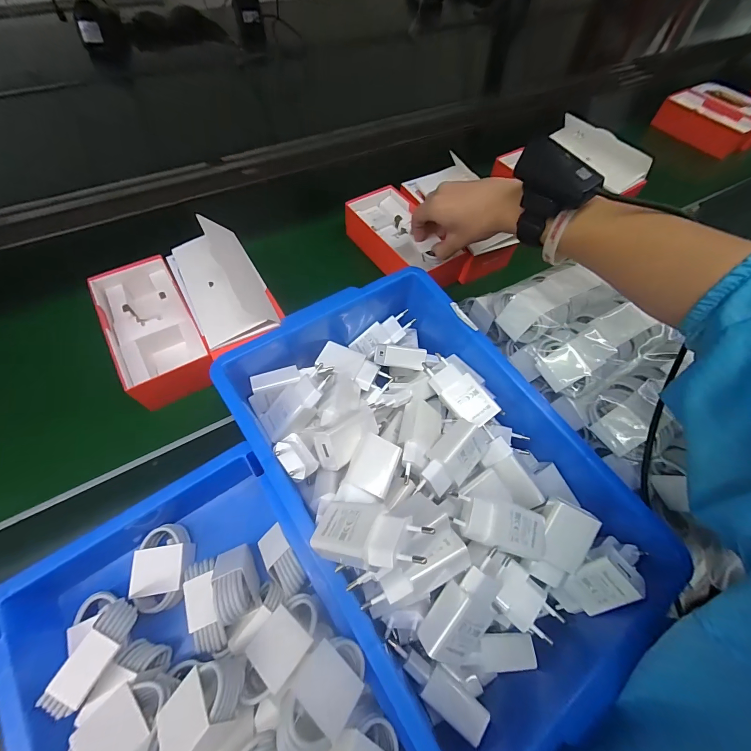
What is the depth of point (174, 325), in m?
0.359
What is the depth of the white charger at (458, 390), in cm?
33.3
